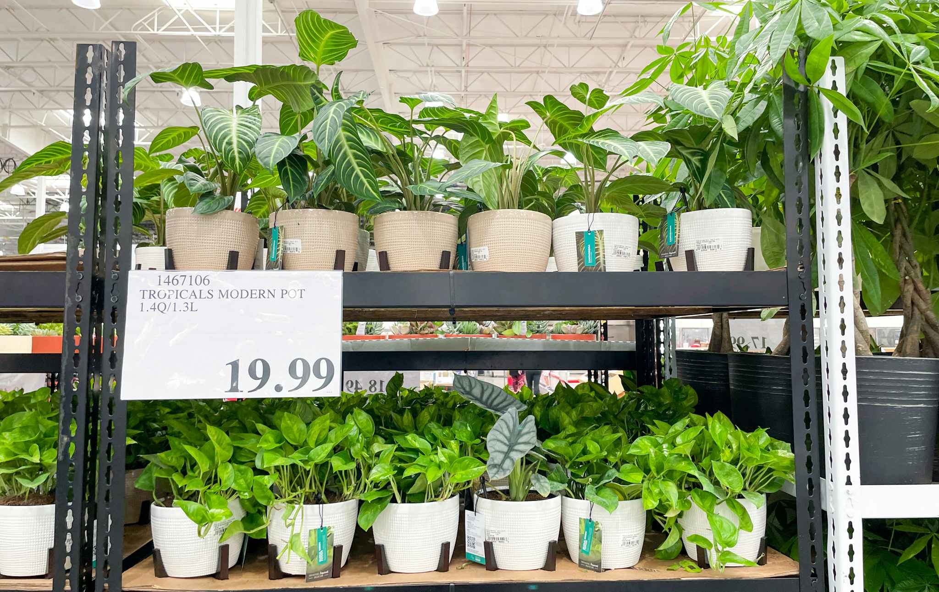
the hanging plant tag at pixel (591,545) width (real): 3.0 cm
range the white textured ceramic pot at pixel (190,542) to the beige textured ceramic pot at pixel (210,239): 41.6 cm
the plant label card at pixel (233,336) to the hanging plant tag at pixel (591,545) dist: 56.7 cm
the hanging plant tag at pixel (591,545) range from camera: 104.5 cm
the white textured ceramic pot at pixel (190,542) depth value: 101.2 cm
